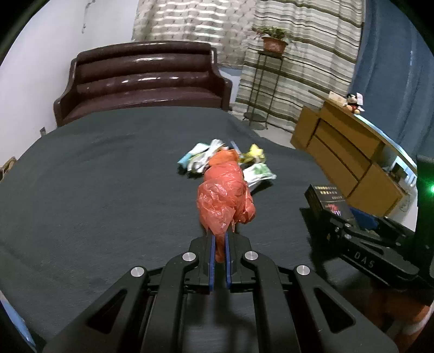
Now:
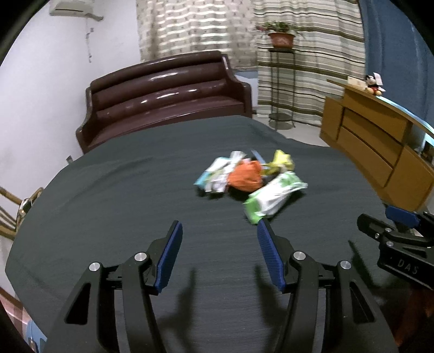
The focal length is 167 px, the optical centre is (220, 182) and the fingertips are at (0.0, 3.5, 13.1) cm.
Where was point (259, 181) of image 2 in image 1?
[235, 166]
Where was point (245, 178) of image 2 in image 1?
[223, 162]
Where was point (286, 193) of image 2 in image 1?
[258, 180]
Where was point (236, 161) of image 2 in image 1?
[215, 147]
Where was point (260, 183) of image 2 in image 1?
[236, 169]
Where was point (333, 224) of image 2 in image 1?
[296, 213]
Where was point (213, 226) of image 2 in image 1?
[193, 200]
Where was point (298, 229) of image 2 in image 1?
[265, 212]
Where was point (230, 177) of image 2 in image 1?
[210, 160]
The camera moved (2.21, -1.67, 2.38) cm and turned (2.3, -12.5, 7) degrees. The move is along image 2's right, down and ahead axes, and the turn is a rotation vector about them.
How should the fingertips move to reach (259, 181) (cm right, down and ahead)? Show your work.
Same point in image 1: (235, 166)
Lens distortion: small
With the camera's turn undone = (235, 166) rotated by (-2.3, 12.5, -7) degrees = (271, 168)
Shift in y = 168 - 181 = -13 px
Pixels from centre = 168 - 182 = -14 px
Depth = (focal length * move down - pixels from centre * move ahead) / shift = (167 * (-1.67) - (-14) * 2.38) / (-13) = (-278.89 - (-33.32)) / (-13) = -245.57 / (-13) = 18.9 cm
Right of the camera = (x - centre x) * depth / focal length = (259 - 220) * 18.9 / 167 = 4.4 cm
Down from the camera = (y - centre y) * depth / focal length = (181 - 182) * 18.9 / 167 = -0.1 cm
Offset = (right, down, depth) - fingertips = (4.4, -0.1, 18.9) - (0.0, 3.5, 13.1) = (4.4, -3.6, 5.8) cm
Between the fingers? no
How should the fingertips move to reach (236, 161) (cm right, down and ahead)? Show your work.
Same point in image 1: (215, 147)
Lens distortion: small
With the camera's turn undone = (215, 147) rotated by (-2.3, 12.5, -7) degrees = (248, 152)
Shift in x = 248 - 236 = 12 px
Pixels from centre = 248 - 220 = 28 px
Depth = (focal length * move right - pixels from centre * move ahead) / shift = (167 * 2.21 - 28 * 2.38) / 12 = (369.07 - 66.64) / 12 = 302.43 / 12 = 25.2 cm
Right of the camera = (x - centre x) * depth / focal length = (236 - 220) * 25.2 / 167 = 2.4 cm
Down from the camera = (y - centre y) * depth / focal length = (161 - 182) * 25.2 / 167 = -3.2 cm
Offset = (right, down, depth) - fingertips = (2.4, -3.2, 25.2) - (0.0, 3.5, 13.1) = (2.4, -6.7, 12.1) cm
Between the fingers? no
